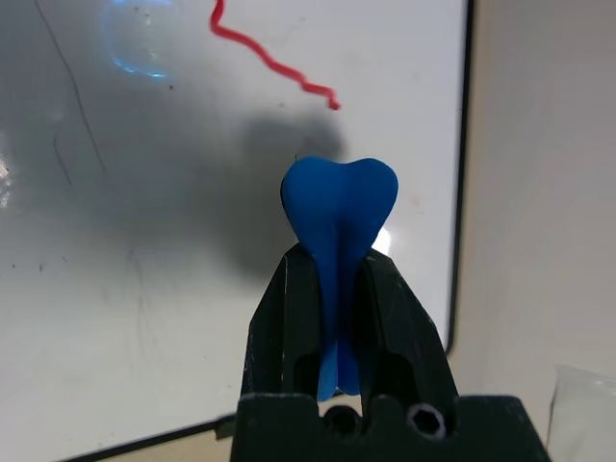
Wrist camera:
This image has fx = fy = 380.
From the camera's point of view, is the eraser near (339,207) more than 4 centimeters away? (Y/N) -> Y.
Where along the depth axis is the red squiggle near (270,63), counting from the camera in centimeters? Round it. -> 12
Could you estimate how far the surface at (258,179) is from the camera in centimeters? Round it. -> 13
